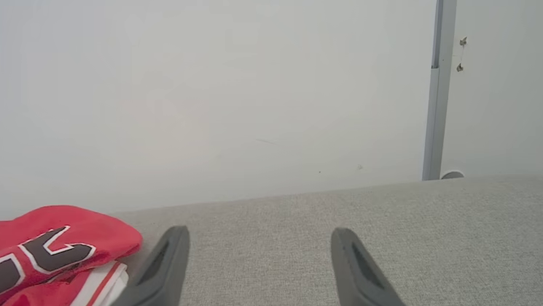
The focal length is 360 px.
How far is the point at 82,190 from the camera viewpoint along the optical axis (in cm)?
58.4

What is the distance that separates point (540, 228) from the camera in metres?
0.317

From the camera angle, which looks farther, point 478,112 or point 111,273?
point 478,112

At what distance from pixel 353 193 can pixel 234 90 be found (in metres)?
0.241

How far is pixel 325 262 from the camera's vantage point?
29.4cm

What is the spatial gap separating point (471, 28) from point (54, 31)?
2.020 feet

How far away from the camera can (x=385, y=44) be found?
0.530 m

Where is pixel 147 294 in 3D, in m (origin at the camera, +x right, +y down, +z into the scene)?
(-0.029, 0.033, 0.081)

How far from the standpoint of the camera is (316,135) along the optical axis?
0.571 m

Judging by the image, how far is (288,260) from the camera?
11.87 inches

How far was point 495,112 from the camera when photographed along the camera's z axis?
0.633 m

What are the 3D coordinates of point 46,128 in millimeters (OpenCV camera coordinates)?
(-346, -37, 542)

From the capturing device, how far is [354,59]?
0.535 metres

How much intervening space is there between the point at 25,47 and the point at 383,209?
1.704ft

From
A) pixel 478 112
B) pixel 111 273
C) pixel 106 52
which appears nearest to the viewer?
pixel 111 273

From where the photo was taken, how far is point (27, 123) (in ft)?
1.762

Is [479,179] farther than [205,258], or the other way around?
[479,179]

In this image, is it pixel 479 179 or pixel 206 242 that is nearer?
pixel 206 242

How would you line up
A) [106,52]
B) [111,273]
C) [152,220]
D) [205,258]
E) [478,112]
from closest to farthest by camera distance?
[111,273], [205,258], [152,220], [106,52], [478,112]

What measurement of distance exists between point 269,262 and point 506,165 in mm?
566

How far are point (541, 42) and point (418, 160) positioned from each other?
266 mm

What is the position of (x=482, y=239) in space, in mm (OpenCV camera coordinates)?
(178, 73, 309)

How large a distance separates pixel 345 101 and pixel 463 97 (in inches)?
8.59
